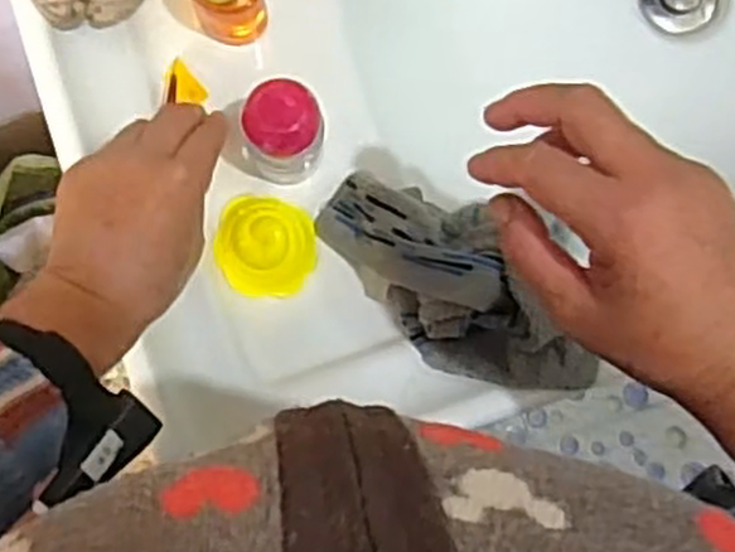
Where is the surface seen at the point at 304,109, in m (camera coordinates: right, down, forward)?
(-0.035, -0.093, 0.527)

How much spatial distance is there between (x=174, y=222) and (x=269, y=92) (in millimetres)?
93

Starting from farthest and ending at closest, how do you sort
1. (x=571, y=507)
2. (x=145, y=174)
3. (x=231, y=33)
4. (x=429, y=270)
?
(x=231, y=33)
(x=429, y=270)
(x=145, y=174)
(x=571, y=507)

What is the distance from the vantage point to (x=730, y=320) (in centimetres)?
37.2

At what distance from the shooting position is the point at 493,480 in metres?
0.252

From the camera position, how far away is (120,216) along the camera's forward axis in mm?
478

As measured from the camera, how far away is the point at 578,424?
4.340ft

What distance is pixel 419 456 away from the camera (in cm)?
26.1

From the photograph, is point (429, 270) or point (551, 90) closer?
point (551, 90)

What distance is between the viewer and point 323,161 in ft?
1.987

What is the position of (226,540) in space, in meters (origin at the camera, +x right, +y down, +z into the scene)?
(-0.033, 0.061, 0.218)

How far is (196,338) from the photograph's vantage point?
57.2 centimetres

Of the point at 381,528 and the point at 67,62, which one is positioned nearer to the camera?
the point at 381,528

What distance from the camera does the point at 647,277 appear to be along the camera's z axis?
0.367 metres

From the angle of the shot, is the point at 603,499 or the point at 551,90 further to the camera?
the point at 551,90

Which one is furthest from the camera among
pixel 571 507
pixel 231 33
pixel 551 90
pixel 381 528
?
pixel 231 33

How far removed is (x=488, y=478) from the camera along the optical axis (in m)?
0.252

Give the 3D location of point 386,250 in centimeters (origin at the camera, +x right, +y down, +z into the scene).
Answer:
(1.1, -1.5, 55.6)

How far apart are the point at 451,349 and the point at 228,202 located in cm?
16.7

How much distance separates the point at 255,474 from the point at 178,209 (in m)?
0.266

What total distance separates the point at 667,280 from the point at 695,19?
465 mm

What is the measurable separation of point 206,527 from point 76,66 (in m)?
0.428

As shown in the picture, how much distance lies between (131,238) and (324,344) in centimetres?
15.4
